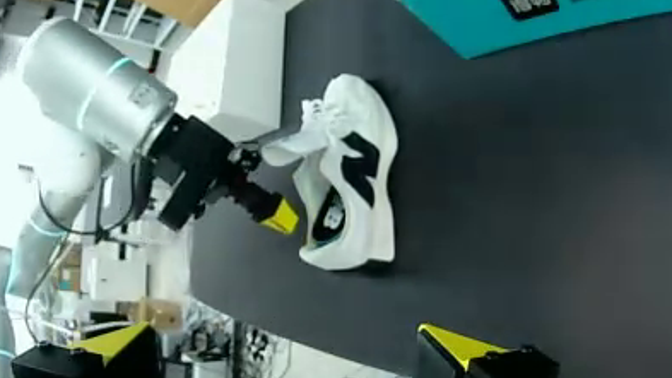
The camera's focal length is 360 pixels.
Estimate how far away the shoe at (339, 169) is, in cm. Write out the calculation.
True size ≈ 23.5 cm
Opposite edges: (314, 102), (373, 259)
Apparent size = √((373 − 314)² + (259 − 102)²) = 168 px
Depth = focal length × true size ÷ apparent size = 360 × 23.5 ÷ 168 = 50.4 cm
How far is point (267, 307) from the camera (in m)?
0.685
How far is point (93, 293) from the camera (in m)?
3.454
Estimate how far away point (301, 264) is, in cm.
62.0
